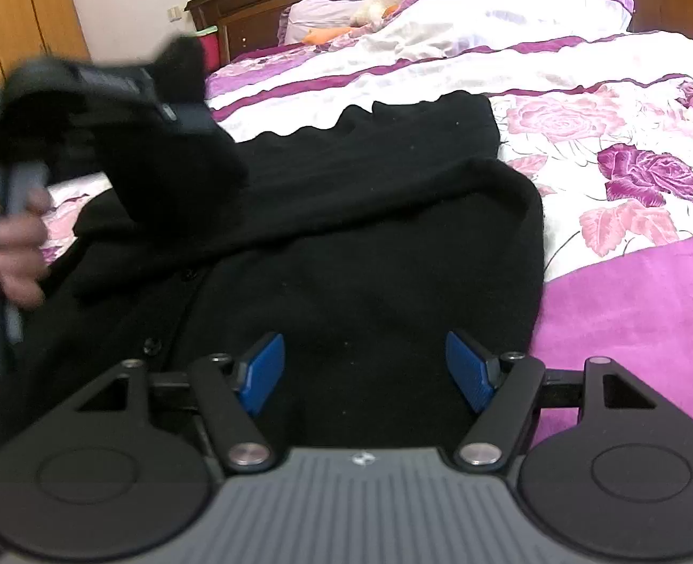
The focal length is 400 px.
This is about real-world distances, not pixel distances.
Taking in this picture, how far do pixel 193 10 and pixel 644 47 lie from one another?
237.3 centimetres

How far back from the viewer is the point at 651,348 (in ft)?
0.409

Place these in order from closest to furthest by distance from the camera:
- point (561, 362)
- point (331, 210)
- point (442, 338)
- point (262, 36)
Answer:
point (561, 362) < point (442, 338) < point (331, 210) < point (262, 36)

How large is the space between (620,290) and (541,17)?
0.819m

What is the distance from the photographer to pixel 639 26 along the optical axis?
1406 millimetres

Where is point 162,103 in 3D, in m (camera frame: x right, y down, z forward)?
(-0.102, -0.094, 0.184)

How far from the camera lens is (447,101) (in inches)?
13.25

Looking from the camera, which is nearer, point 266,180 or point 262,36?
point 266,180

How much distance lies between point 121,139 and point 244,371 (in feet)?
0.570

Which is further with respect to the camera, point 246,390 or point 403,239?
point 403,239

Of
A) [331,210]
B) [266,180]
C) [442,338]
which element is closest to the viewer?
[442,338]

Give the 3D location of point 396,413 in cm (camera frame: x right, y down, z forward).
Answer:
(1.9, 5.2, 15.0)

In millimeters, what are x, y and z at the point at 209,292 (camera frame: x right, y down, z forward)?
(-81, 7, 227)

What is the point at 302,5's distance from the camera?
170.6cm

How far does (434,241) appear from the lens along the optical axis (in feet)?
0.696

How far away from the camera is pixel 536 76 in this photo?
38.5 centimetres

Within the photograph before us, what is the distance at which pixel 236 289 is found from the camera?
225 mm

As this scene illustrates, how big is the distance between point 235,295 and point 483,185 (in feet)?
0.529

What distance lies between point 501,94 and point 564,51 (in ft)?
0.770

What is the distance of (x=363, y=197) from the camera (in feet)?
0.770

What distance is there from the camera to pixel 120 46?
2.030m

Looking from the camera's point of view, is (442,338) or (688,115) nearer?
(442,338)

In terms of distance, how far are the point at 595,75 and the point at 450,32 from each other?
15.18 inches
